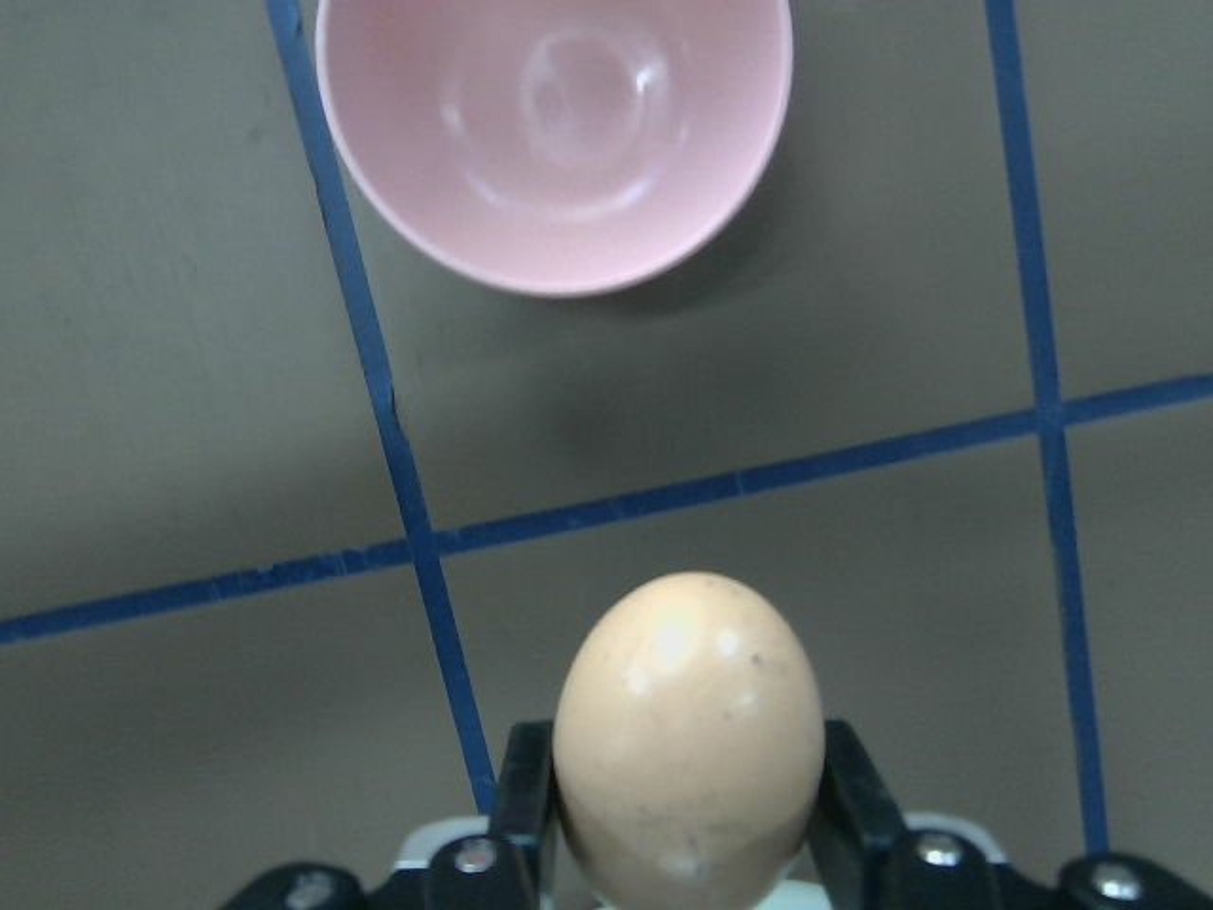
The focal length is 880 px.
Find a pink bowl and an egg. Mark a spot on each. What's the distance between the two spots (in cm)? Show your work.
Pink bowl: pixel (558, 146), depth: about 29.6 cm
Egg: pixel (688, 738), depth: about 12.0 cm
Offset across the image: about 14.6 cm
Depth offset = 29.6 - 12.0 = 17.6 cm
Total distance = sqrt(offset across the image^2 + depth offset^2) = sqrt(14.6^2 + 17.6^2) = 22.9 cm
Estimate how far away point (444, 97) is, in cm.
28.9
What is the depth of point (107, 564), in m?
0.329
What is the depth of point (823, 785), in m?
0.142
